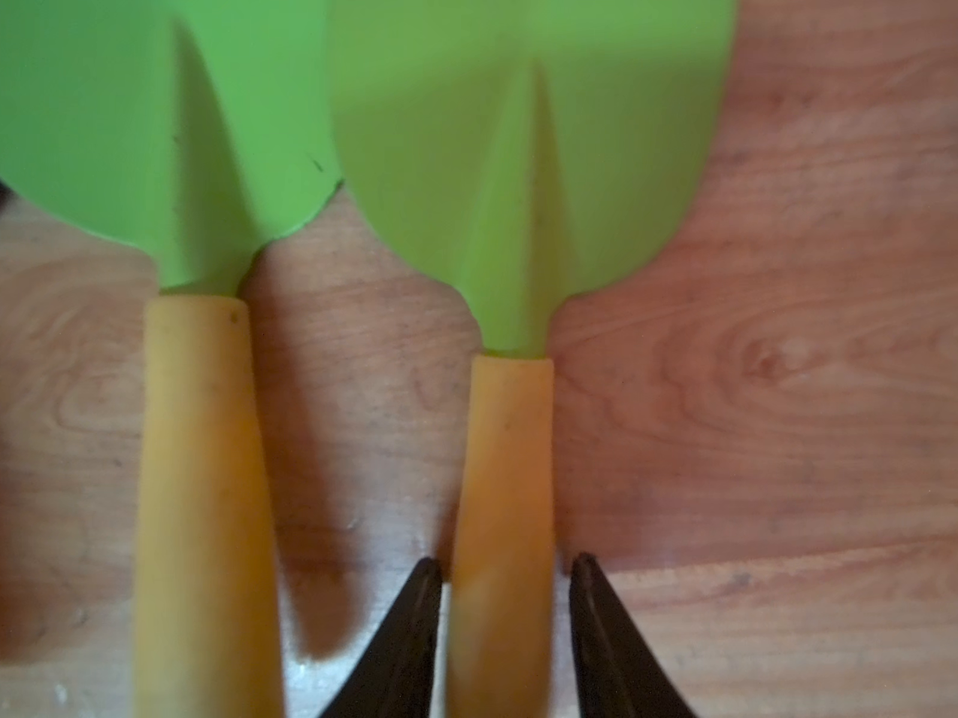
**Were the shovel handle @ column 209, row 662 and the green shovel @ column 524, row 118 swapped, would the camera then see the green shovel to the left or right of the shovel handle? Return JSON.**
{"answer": "left"}

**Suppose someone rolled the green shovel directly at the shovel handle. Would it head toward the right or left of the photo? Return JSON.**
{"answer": "left"}

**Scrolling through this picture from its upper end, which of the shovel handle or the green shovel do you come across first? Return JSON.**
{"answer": "the green shovel"}

